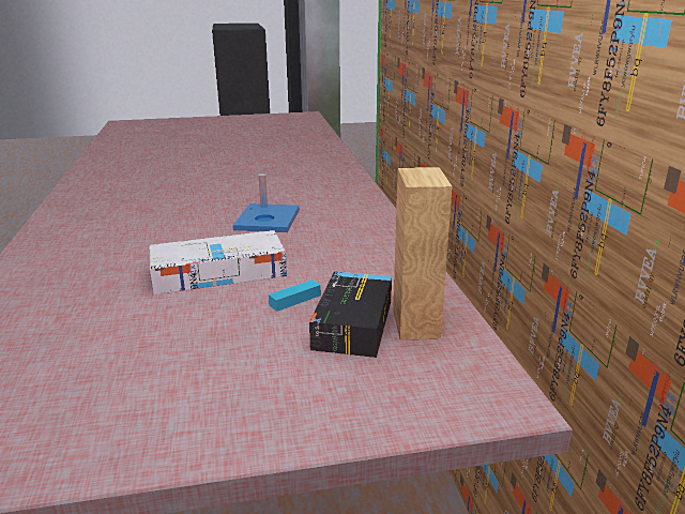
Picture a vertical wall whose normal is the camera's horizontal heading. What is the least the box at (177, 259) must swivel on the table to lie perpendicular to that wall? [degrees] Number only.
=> 73
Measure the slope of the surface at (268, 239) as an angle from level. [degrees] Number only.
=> 0
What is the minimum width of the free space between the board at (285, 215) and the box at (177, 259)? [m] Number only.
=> 0.082
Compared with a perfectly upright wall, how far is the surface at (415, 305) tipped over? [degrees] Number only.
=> 0
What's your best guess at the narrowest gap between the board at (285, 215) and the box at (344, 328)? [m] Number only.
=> 0.231
